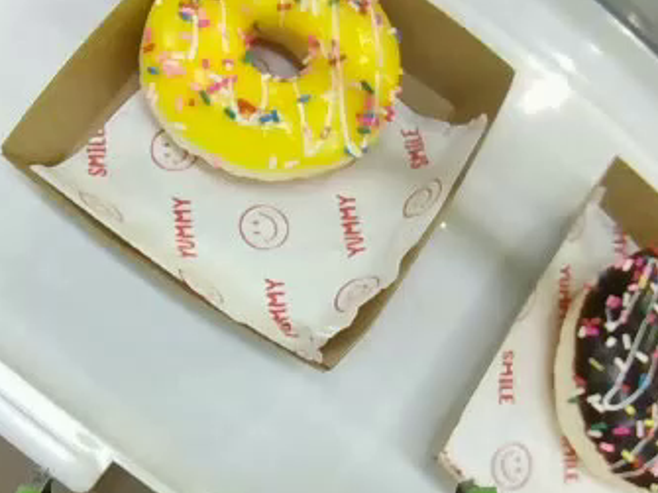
camera-to-yellow sprinkled donut at (268, 59) distance ... 26.3 cm
camera-to-chocolate sprinkled donut at (655, 368) distance ... 24.2 cm
camera-to-spot at pixel (409, 128) distance ... 27.6 cm
camera-to-spot at pixel (501, 342) distance ... 26.8 cm
camera-to-spot at pixel (181, 378) distance ... 23.4 cm
camera-to-spot at pixel (222, 275) distance ... 24.0 cm
